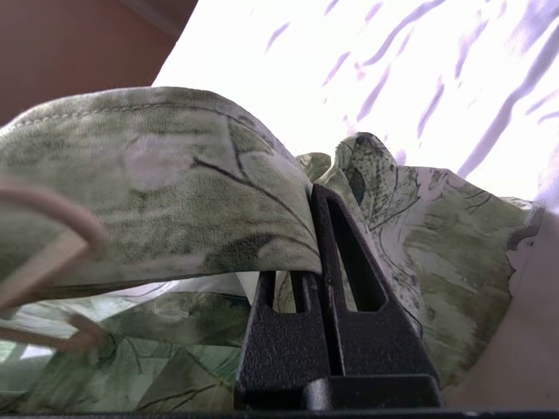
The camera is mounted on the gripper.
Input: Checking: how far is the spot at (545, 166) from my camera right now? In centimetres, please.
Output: 26.7
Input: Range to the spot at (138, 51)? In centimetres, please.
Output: 147.9
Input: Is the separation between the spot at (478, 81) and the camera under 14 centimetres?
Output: nope
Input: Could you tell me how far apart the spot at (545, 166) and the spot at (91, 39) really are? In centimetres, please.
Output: 154.0
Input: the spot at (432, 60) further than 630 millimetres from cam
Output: nope
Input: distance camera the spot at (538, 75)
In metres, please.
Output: 0.276
